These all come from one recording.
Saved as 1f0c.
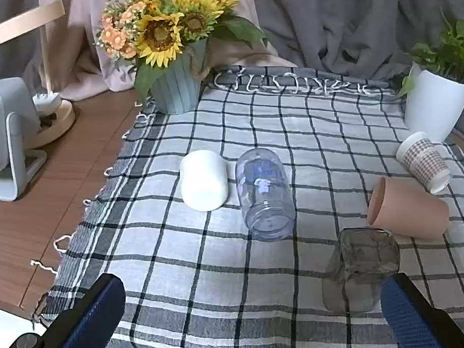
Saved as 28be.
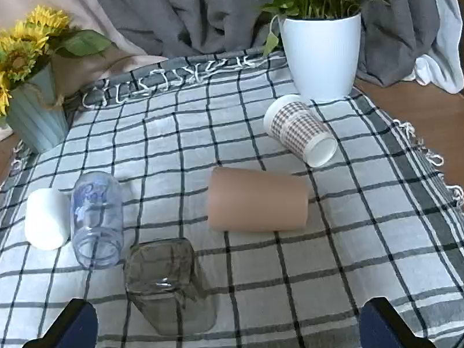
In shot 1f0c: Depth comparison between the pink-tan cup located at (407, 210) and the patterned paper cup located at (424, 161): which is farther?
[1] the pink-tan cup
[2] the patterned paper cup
2

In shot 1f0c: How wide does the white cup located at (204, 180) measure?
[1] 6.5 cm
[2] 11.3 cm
1

